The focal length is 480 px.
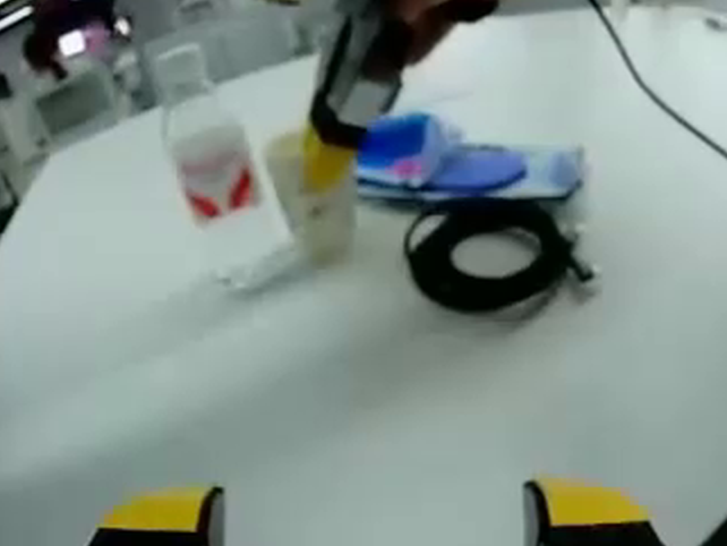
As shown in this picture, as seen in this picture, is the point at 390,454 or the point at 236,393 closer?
the point at 390,454

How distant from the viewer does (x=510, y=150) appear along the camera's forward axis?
17.80 inches

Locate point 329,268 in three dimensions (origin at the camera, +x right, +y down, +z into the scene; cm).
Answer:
(-2.5, -0.3, 35.3)

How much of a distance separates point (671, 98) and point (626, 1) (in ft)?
3.191

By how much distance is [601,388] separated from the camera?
22.3cm

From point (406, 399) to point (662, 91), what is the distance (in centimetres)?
62.6

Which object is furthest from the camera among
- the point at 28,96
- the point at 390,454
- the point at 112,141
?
the point at 28,96

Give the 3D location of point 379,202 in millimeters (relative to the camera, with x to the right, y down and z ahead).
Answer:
(14, -62, 421)

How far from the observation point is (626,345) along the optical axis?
0.242m

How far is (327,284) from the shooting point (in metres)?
0.337

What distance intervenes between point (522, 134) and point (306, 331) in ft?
1.128

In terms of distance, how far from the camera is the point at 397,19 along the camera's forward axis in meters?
0.230

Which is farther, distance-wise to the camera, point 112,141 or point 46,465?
point 112,141

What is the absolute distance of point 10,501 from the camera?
8.48 inches

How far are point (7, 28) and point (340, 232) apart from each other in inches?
235.78

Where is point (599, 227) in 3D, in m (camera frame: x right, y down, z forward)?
(0.179, -0.035, 0.335)

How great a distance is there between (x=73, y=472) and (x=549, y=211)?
1.269 feet

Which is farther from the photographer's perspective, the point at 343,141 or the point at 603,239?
the point at 603,239

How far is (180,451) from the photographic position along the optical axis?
23.8 centimetres

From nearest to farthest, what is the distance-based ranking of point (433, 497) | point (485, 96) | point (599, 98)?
point (433, 497) → point (599, 98) → point (485, 96)

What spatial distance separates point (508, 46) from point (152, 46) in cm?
103.4

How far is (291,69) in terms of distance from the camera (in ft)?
3.336

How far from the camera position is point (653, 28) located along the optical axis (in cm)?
100.2
